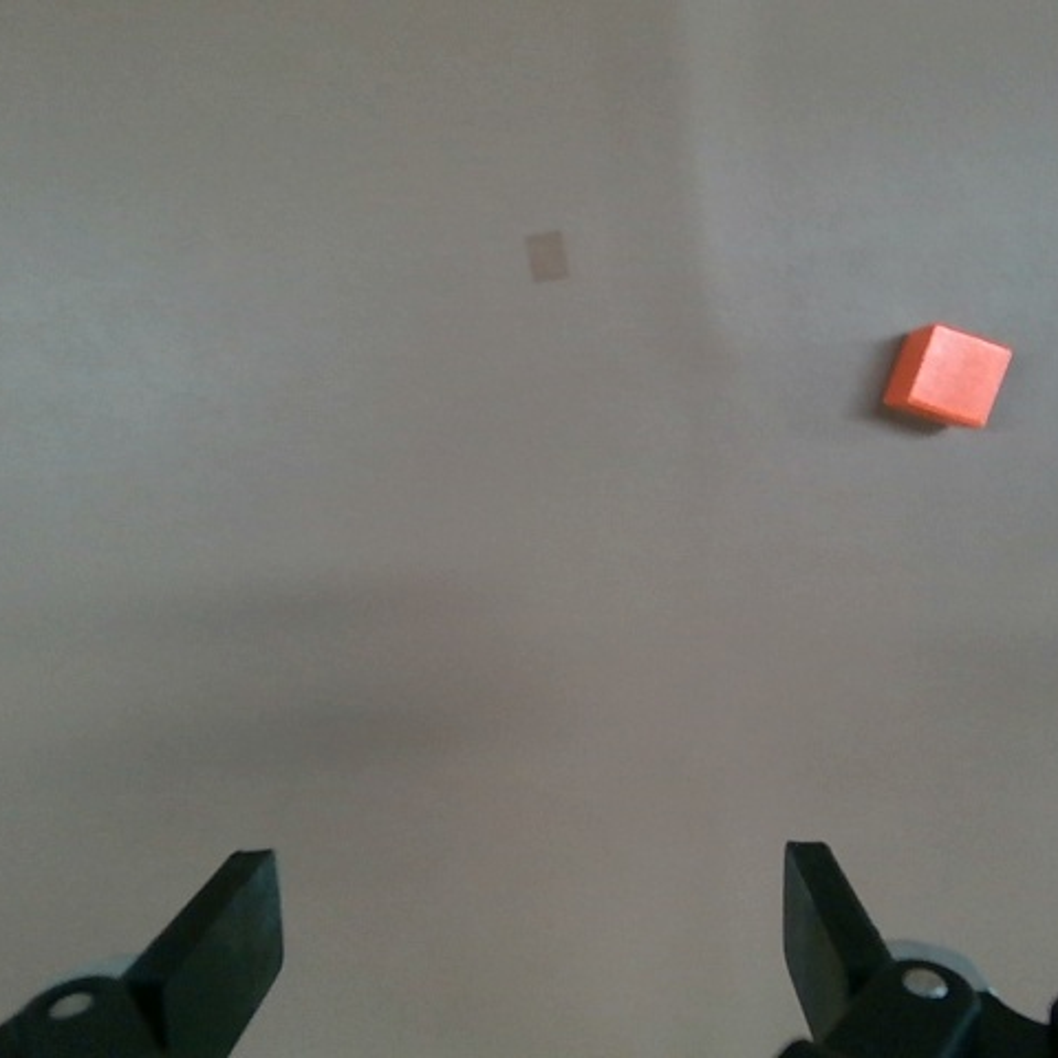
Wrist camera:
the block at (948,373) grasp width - 61 millimeters
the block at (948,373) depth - 504 millimeters
